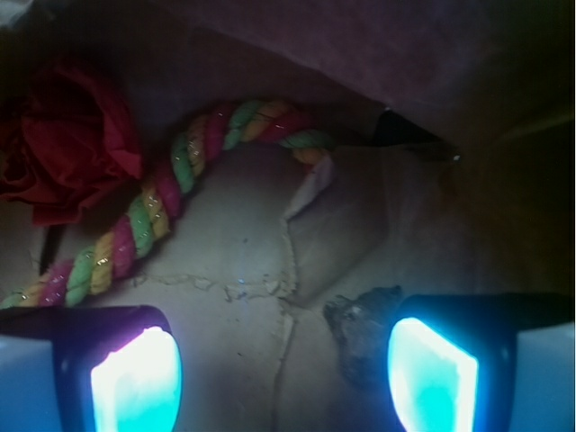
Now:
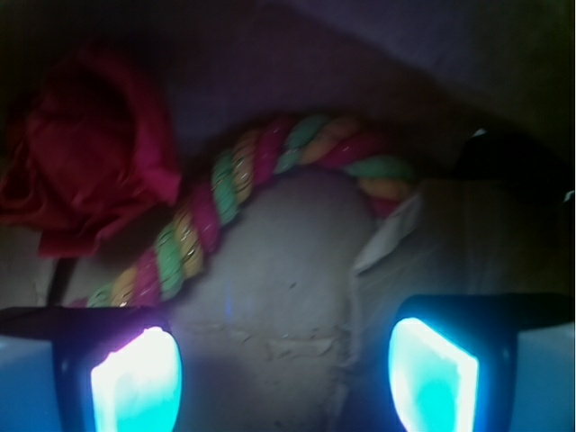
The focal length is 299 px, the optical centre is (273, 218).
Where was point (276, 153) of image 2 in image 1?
[222, 132]
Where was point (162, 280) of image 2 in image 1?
[135, 239]
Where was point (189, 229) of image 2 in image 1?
[155, 198]
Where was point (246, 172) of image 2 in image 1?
[198, 149]
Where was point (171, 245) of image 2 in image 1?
[141, 211]
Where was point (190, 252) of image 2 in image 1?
[156, 216]
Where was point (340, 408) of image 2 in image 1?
[289, 335]
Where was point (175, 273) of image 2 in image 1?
[145, 233]
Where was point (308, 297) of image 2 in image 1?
[258, 249]
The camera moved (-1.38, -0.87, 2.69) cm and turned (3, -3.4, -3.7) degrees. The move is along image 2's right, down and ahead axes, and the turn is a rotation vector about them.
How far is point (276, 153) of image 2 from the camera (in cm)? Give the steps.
Match in image 1: (222, 132)
Lens distortion: small
Without the rotation = (222, 132) rotated by (-3, 3.4, 3.7) degrees = (246, 147)
Disparity in x = 246 − 276 = -30 px
Pixels from centre = 246 − 273 = -27 px
Depth = (focal length × move right − pixels from centre × move ahead) ÷ disparity = (299 × (-1.38) − (-27) × 2.69) ÷ (-30) = (-412.62 − (-72.63)) ÷ (-30) = -339.99 ÷ (-30) = 11.3 cm
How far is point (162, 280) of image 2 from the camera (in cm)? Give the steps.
Match in image 1: (135, 239)
Lens distortion: small
Without the rotation = (135, 239) rotated by (-3, 3.4, 3.7) degrees = (154, 246)
Disparity in y = 246 − 280 = -34 px
Pixels from centre = 246 − 218 = 28 px
Depth = (focal length × move down − pixels from centre × move ahead) ÷ disparity = (299 × (-0.87) − 28 × 2.69) ÷ (-34) = (-260.13 − 75.32) ÷ (-34) = -335.45 ÷ (-34) = 9.9 cm
